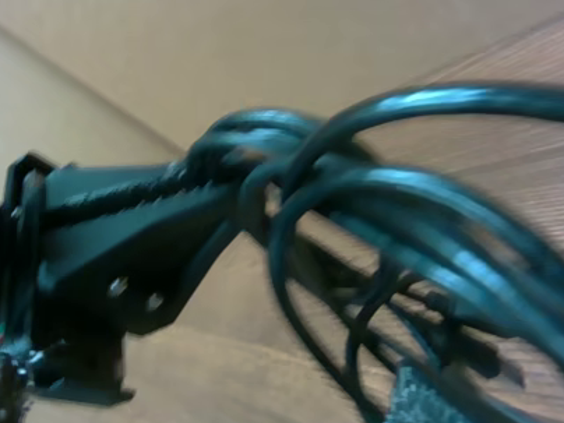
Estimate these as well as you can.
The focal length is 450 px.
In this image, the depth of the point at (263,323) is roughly 61.9 centimeters.
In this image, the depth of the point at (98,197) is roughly 15.6 centimeters.
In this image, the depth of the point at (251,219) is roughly 15.8 centimeters.
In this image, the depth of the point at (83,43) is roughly 78.8 centimeters.
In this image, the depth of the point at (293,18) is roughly 59.3 centimeters.
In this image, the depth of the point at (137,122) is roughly 103.3 centimeters.
